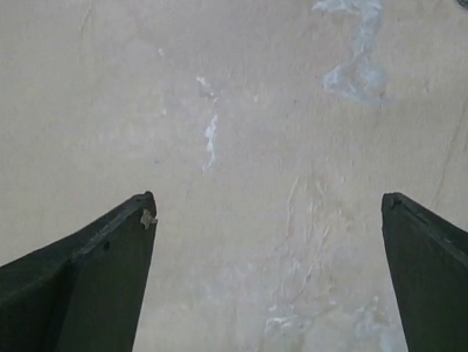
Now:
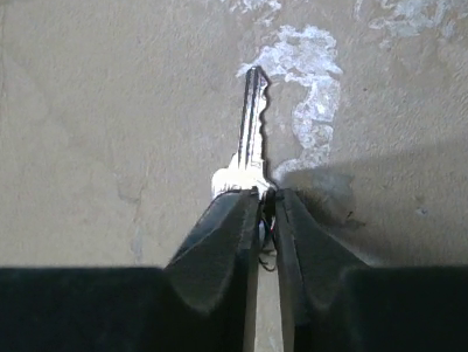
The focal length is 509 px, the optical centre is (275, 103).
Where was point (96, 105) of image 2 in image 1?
[187, 28]
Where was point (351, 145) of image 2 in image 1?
[387, 52]
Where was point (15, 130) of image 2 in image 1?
[98, 47]
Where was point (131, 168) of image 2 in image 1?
[214, 73]
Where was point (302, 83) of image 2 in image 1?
[358, 15]
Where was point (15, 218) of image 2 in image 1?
[85, 119]
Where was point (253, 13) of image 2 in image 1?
out of view
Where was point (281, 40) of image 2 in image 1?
out of view
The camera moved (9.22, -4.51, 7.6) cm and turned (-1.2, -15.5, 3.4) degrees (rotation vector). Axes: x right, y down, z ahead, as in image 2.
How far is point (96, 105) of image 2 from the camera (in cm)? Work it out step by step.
In image 1: (187, 28)
Lens distortion: small
Corrected for the turn = (187, 28) rotated by (1.2, 15.5, -3.4) degrees = (321, 19)
Shift in x = 321 - 96 = 225 px
Pixels from centre = 321 - 275 = 46 px
Depth = (focal length · move right - pixels from centre · move ahead) / shift = (509 · 9.22 - 46 · 7.6) / 225 = (4692.98 - 349.6) / 225 = 4343.38 / 225 = 19.3 cm
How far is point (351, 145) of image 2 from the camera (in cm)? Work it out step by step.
In image 1: (387, 52)
Lens distortion: small
Corrected for the turn = (387, 52) rotated by (1.2, 15.5, -3.4) degrees = (541, 24)
Shift in x = 541 - 351 = 190 px
Pixels from centre = 541 - 275 = 266 px
Depth = (focal length · move right - pixels from centre · move ahead) / shift = (509 · 9.22 - 266 · 7.6) / 190 = (4692.98 - 2021.6) / 190 = 2671.38 / 190 = 14.1 cm
